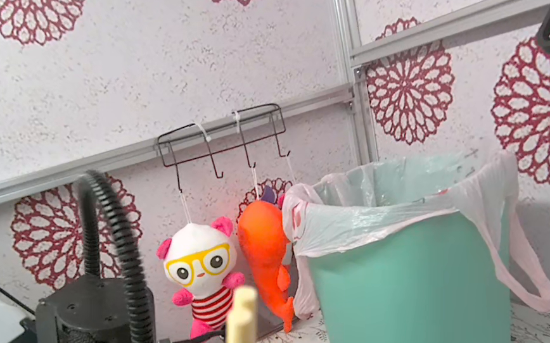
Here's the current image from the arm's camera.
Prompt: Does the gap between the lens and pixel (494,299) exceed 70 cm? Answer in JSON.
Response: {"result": false}

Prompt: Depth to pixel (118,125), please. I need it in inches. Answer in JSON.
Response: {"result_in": 28.5}

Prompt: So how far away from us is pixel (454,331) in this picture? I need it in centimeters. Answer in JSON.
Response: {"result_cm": 45.0}

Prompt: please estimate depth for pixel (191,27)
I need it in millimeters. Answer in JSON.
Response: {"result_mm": 783}

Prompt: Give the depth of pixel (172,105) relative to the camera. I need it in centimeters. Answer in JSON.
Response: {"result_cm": 76.7}

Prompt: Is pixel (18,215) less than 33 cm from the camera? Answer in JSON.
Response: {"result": false}

